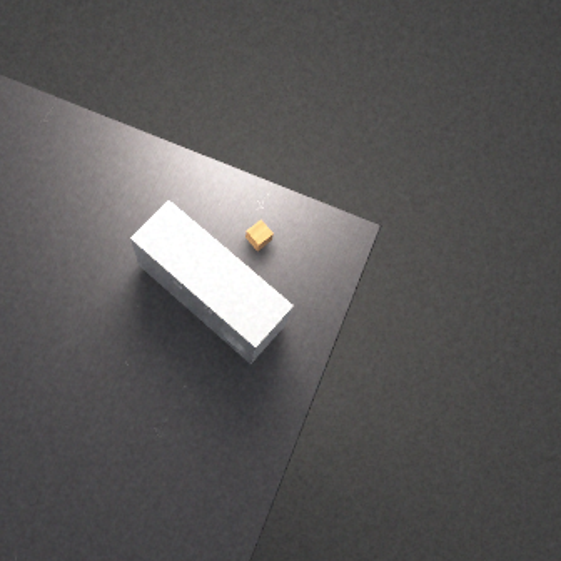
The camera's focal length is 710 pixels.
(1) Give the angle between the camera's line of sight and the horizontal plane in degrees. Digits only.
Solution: 72
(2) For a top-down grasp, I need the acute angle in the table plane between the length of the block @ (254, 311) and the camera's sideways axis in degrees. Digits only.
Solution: 40
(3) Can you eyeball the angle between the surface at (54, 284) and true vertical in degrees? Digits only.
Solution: 90
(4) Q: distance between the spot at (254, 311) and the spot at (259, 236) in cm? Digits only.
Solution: 16
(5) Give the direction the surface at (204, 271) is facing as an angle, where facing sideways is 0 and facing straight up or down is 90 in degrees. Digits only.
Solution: 90
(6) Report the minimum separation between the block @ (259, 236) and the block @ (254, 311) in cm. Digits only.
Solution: 6
